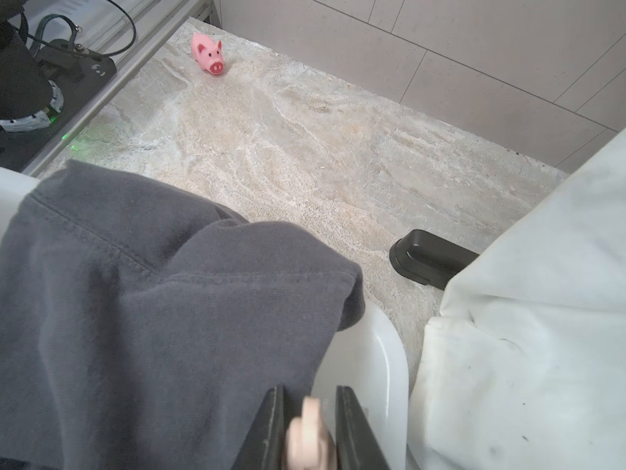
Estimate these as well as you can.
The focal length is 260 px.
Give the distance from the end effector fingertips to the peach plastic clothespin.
About 2.6 cm.
